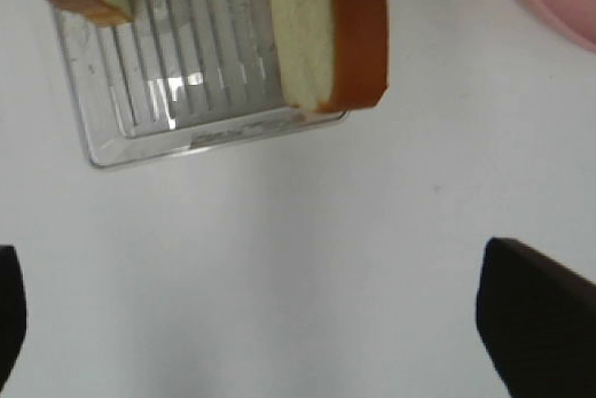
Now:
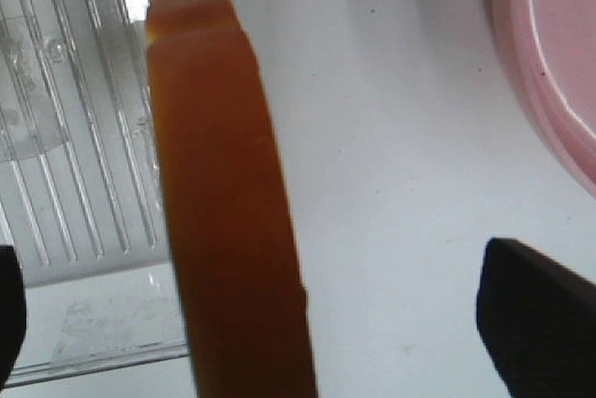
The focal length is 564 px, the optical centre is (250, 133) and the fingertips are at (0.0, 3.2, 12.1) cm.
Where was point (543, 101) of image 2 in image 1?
out of view
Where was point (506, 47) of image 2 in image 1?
out of view
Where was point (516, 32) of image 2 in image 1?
out of view
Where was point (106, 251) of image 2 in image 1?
[214, 105]
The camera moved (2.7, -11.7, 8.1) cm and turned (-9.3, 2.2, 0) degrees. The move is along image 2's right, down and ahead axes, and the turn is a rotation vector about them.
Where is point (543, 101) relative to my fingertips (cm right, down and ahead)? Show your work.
Same point in image 1: out of view, so can't triangulate
Depth ≈ 21.1 cm
Right of the camera ≈ 10.8 cm
Down from the camera ≈ -1.2 cm
Offset = (right, down, depth) - fingertips = (10.8, -1.2, 21.1) - (0.0, 3.2, 12.1) = (10.8, -4.4, 9.0) cm
Is that point where the fingertips would close? no
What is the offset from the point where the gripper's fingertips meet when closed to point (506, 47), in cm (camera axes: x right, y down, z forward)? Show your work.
Same point in image 1: out of view, so can't triangulate
Depth ≈ 20.5 cm
Right of the camera = (x - centre x) × depth / focal length = (506 - 250) × 20.5 / 564 = 9.3 cm
Down from the camera = (y - centre y) × depth / focal length = (47 - 133) × 20.5 / 564 = -3.1 cm
Offset = (right, down, depth) - fingertips = (9.3, -3.1, 20.5) - (0.0, 3.2, 12.1) = (9.3, -6.3, 8.4) cm
Is that point where the fingertips would close? no
